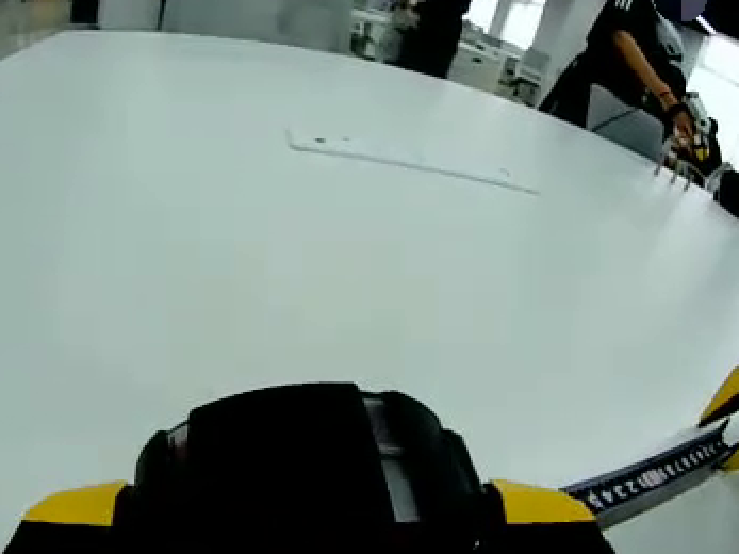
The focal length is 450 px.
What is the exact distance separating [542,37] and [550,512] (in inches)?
241.59

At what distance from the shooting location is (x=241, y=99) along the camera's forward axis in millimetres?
495

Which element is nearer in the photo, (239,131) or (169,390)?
(169,390)

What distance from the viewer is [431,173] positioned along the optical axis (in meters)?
0.454

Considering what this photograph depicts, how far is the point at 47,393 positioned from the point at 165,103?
381 millimetres

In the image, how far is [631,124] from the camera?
121.8 cm

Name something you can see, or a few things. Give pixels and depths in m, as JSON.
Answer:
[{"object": "case", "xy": [307, 499], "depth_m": 0.073}]

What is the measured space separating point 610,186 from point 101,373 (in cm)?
80.0

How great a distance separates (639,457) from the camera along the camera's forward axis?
0.704ft

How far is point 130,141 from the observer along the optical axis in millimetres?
336

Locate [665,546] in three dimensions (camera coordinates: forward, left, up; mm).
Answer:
(165, -160, -138)

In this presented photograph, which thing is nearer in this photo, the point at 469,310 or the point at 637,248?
the point at 469,310

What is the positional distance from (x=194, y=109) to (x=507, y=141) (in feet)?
1.609

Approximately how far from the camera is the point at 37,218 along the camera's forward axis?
224mm

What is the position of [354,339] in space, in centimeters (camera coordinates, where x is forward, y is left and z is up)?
(22.8, 0.7, -3.2)

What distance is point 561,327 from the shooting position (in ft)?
0.971

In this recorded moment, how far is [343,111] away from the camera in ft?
1.810
